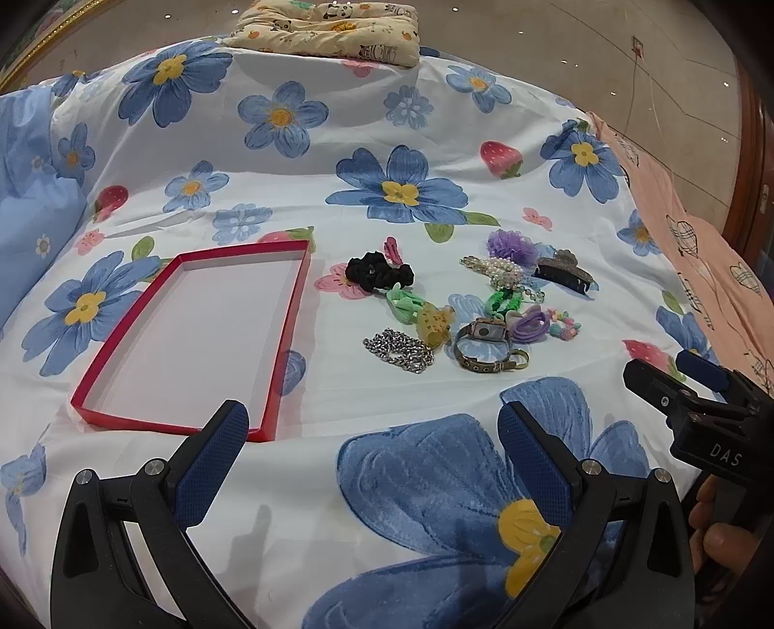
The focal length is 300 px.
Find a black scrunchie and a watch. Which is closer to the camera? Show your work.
Black scrunchie: pixel (372, 271), depth ≈ 34.2 cm
Watch: pixel (493, 330), depth ≈ 28.4 cm
Comparison: 28.4 < 34.2
Answer: watch
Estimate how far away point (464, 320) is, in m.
0.306
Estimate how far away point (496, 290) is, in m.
0.349
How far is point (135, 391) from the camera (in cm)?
21.2
